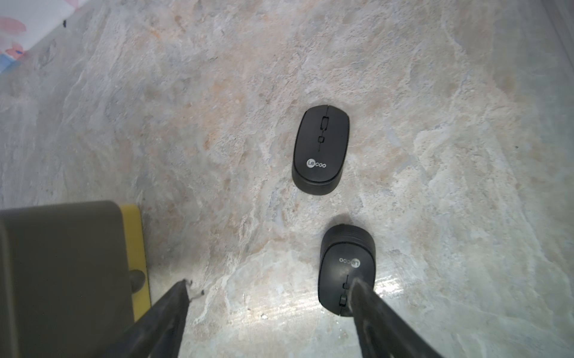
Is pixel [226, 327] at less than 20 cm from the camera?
Nope
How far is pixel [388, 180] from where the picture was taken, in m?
Approx. 0.24 m
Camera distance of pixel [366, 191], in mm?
Approx. 241 mm
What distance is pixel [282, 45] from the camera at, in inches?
Approx. 11 in
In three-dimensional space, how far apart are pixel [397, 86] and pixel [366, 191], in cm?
Approx. 12 cm
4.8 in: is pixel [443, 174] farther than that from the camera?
Yep
